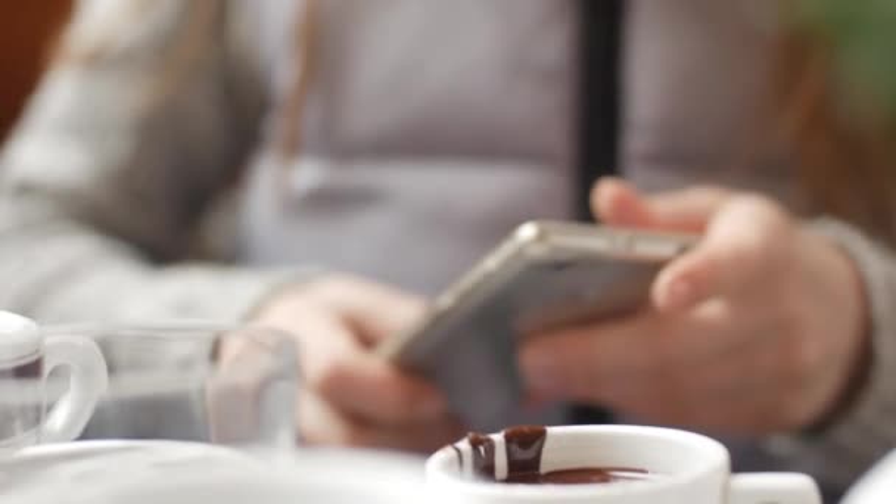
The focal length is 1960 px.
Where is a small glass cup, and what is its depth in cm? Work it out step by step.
Pixel: (195, 385)
Edge pixels: (44, 332), (295, 394)
Size in pixels = sqrt((295 - 44)**2 + (394 - 332)**2) = 259 px
Physical size ~ 7.3 cm
Distance from the camera = focal length * physical size / size in pixels = 1960 * 7.3 / 259 = 55.2 cm
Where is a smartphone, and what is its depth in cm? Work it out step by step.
Pixel: (528, 307)
Edge pixels: (416, 372), (693, 236)
Size in pixels = sqrt((693 - 416)**2 + (372 - 236)**2) = 309 px
Physical size ~ 10.9 cm
Distance from the camera = focal length * physical size / size in pixels = 1960 * 10.9 / 309 = 69.1 cm
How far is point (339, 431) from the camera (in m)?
0.781
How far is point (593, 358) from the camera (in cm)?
77.1
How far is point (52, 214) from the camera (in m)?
0.990
